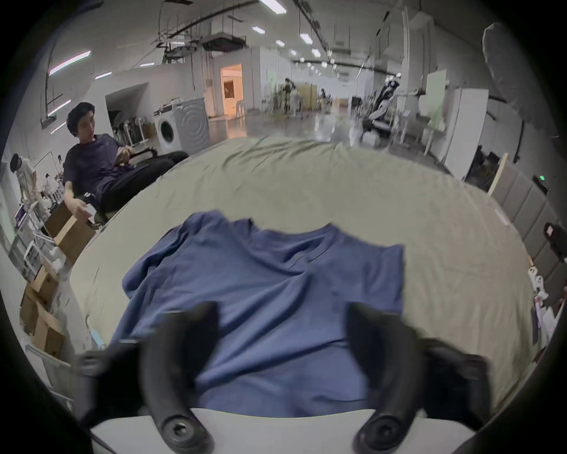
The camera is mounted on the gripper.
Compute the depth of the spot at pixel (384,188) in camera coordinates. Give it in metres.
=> ~0.489 metres
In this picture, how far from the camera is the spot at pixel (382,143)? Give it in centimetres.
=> ~273.1 centimetres
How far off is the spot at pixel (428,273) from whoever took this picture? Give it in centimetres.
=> ~25.5 centimetres
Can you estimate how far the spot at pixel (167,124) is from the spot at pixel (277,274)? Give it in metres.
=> ~2.466 metres
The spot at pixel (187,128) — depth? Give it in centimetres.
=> ~172.6 centimetres
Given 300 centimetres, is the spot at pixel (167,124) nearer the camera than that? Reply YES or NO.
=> YES
